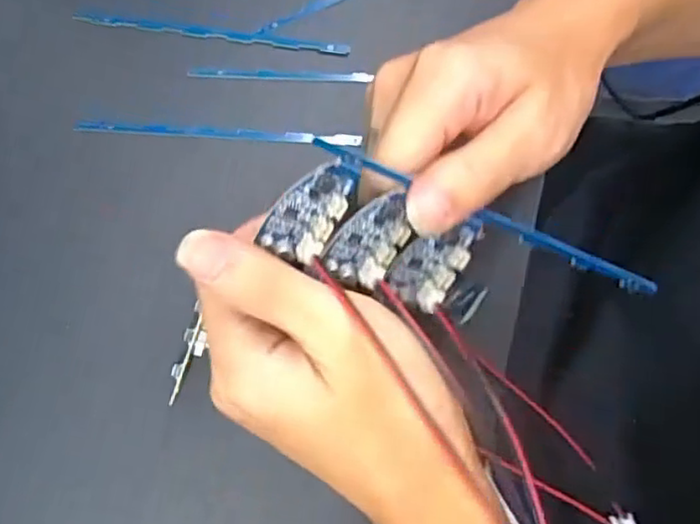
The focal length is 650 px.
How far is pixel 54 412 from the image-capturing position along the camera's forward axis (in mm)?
343

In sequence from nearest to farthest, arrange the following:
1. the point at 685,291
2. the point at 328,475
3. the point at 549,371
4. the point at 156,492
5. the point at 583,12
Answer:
1. the point at 328,475
2. the point at 583,12
3. the point at 156,492
4. the point at 685,291
5. the point at 549,371

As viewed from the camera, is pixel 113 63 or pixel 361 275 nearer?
pixel 361 275

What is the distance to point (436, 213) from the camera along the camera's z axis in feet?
0.709

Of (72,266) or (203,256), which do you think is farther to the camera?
(72,266)

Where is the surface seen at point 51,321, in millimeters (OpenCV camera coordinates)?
(-178, 36, 367)

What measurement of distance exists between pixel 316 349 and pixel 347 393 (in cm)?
1.6

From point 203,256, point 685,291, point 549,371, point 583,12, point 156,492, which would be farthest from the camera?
point 549,371

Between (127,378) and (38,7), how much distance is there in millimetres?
233

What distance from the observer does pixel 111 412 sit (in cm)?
34.9

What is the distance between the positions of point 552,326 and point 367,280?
0.663 ft

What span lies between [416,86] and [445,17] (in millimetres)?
159

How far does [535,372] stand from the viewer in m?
0.406

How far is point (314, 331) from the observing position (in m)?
0.204

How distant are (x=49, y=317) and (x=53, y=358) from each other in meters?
0.026

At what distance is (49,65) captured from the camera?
363 mm

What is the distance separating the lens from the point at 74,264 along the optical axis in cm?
38.0

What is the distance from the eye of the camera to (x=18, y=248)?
371 mm

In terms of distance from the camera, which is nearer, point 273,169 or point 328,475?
point 328,475

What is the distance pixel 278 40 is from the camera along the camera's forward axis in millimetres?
347

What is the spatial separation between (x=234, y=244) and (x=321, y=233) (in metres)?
0.034

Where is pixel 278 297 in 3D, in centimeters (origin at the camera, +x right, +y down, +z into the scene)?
(-2.3, 1.1, 20.2)

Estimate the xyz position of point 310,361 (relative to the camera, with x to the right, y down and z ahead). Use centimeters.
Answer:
(-1.4, 3.0, 20.8)
